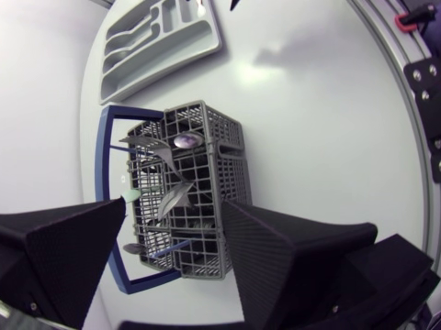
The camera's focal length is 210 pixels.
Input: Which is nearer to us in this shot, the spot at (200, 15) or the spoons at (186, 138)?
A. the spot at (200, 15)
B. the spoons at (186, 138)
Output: B
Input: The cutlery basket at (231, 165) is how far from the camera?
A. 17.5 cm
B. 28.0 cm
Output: B
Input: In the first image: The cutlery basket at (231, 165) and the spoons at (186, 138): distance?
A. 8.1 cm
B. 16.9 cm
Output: A
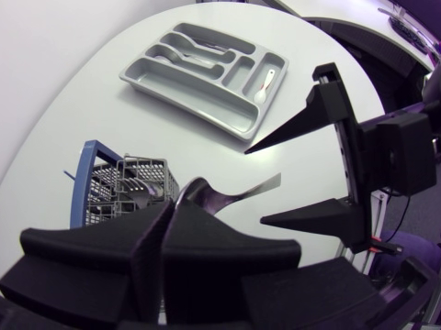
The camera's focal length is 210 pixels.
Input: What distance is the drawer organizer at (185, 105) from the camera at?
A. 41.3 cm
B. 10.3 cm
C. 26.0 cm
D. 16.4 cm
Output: A
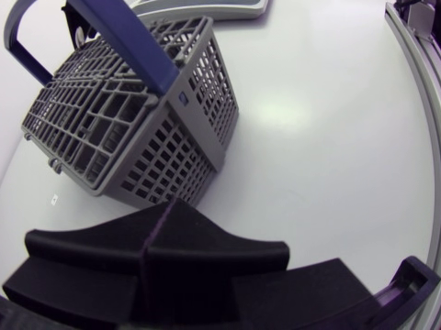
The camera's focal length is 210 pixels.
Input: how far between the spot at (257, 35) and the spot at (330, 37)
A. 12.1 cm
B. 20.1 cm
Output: A
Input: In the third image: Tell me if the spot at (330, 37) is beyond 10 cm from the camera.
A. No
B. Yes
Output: B
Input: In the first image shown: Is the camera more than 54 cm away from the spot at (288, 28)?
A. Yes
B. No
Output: B
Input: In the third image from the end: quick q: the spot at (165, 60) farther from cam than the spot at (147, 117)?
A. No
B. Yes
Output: B
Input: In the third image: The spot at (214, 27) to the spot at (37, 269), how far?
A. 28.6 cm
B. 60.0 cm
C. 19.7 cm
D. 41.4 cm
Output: D
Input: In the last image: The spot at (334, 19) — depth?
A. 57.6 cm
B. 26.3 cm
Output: B
